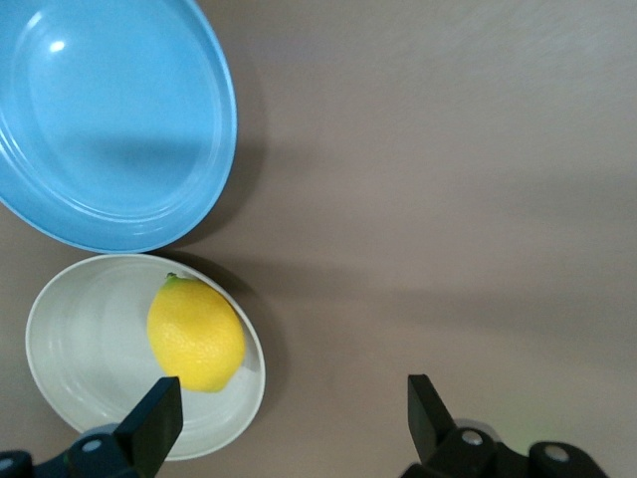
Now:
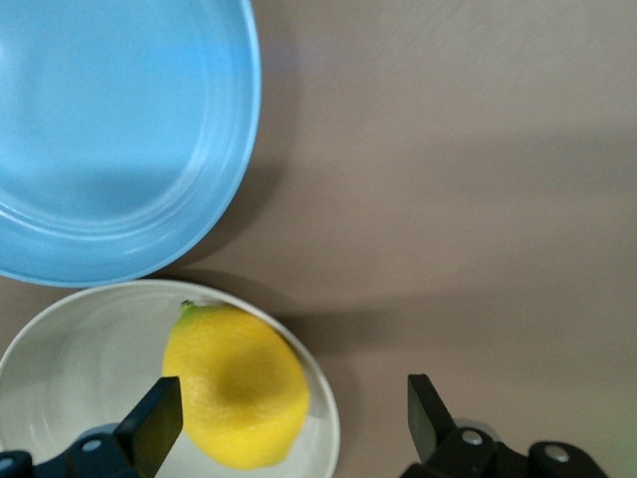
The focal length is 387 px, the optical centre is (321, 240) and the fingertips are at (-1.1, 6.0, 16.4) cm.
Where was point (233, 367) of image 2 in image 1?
[193, 321]
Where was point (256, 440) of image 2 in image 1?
[201, 371]
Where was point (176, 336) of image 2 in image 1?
[160, 295]
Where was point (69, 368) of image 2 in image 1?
[81, 310]
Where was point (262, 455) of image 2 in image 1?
[204, 382]
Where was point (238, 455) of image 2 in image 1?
[188, 378]
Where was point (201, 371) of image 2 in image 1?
[172, 320]
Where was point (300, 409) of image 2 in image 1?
[235, 358]
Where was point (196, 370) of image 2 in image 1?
[169, 319]
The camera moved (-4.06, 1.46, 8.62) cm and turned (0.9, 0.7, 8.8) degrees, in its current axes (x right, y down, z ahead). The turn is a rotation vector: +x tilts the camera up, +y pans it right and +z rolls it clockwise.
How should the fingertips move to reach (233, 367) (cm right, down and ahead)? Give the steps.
Match in image 1: (193, 321)
Lens distortion: small
Without the rotation = (193, 321) rotated by (-0.9, -0.7, -8.8) degrees = (202, 347)
Parallax in x = 202 - 233 = -31 px
Pixels from centre = 202 - 321 = -119 px
Depth = (focal length * move right - pixels from centre * move ahead) / parallax = (387 * (-4.06) - (-119) * 8.62) / (-31) = (-1571.22 - (-1025.78)) / (-31) = -545.44 / (-31) = 17.6 cm
Right of the camera = (x - centre x) * depth / focal length = (233 - 321) * 17.6 / 387 = -4.0 cm
Down from the camera = (y - centre y) * depth / focal length = (367 - 240) * 17.6 / 387 = 5.8 cm
From the fingertips = (right, down, depth) - fingertips = (-4.0, 5.8, 17.6) - (-1.1, 6.0, 16.4) = (-2.9, -0.2, 1.2) cm
Between the fingers? maybe
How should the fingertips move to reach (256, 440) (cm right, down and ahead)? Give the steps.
Match in image 1: (201, 371)
Lens distortion: small
Without the rotation = (201, 371) rotated by (-0.9, -0.7, -8.8) degrees = (217, 396)
Parallax in y = 396 - 440 = -44 px
Pixels from centre = 396 - 240 = 156 px
Depth = (focal length * move down - pixels from centre * move ahead) / parallax = (387 * 1.46 - 156 * 8.62) / (-44) = (565.02 - 1344.72) / (-44) = -779.7 / (-44) = 17.7 cm
Right of the camera = (x - centre x) * depth / focal length = (256 - 321) * 17.7 / 387 = -3.0 cm
Down from the camera = (y - centre y) * depth / focal length = (440 - 240) * 17.7 / 387 = 9.1 cm
From the fingertips = (right, down, depth) - fingertips = (-3.0, 9.1, 17.7) - (-1.1, 6.0, 16.4) = (-1.9, 3.1, 1.3) cm
Between the fingers? no
